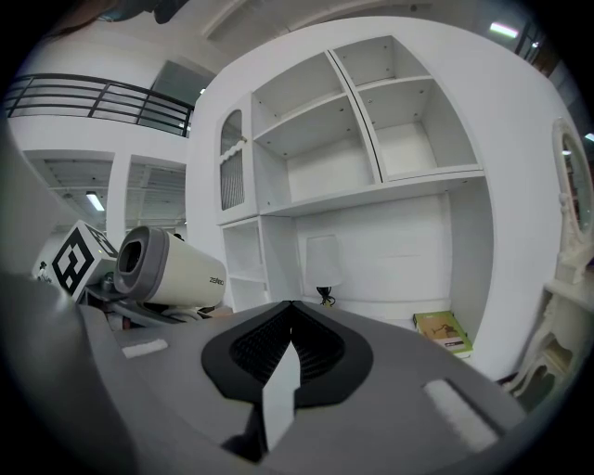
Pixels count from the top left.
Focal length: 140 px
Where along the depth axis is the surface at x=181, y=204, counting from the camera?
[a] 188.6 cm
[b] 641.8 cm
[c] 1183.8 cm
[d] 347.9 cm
d
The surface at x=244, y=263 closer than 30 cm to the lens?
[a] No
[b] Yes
a
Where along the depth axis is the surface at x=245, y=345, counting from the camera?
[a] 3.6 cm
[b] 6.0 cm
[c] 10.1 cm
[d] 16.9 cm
b
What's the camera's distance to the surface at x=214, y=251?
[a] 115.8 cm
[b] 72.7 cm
a
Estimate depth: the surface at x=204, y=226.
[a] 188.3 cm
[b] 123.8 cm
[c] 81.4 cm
b
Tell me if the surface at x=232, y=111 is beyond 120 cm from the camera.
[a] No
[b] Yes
a
